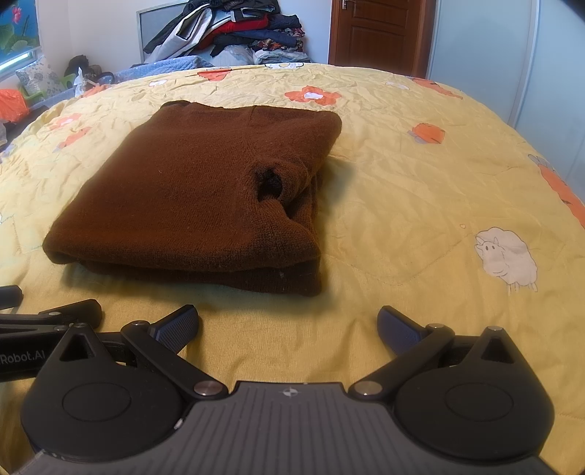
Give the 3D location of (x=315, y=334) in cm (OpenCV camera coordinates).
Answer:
(1.3, 4.6, 13.6)

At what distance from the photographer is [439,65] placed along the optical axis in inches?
41.77

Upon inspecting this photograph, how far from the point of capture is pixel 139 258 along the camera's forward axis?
0.448ft

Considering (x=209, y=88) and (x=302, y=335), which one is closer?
(x=302, y=335)

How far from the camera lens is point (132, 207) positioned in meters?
0.158

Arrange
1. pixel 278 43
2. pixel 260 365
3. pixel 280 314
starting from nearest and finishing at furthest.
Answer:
pixel 260 365
pixel 280 314
pixel 278 43

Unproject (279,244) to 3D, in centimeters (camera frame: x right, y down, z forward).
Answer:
(-0.5, 0.0, 12.6)

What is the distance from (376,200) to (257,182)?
0.360 feet

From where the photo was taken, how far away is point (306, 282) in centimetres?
14.5

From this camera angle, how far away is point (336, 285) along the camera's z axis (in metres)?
0.157

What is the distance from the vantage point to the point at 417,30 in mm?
1788

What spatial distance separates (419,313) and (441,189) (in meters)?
0.147

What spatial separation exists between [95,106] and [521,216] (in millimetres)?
820

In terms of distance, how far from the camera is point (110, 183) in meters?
0.170

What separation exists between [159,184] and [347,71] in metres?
0.645

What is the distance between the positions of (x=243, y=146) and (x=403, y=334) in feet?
0.542

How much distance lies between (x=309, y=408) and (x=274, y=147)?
16.6 centimetres

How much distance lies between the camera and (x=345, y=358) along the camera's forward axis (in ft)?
0.418

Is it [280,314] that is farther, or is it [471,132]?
[471,132]

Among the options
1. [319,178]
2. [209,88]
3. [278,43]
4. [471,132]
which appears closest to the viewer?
[319,178]

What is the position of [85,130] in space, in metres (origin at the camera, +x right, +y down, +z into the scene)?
(-0.370, -0.206, 0.359)

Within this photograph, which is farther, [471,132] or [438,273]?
[471,132]

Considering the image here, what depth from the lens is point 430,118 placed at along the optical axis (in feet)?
1.239
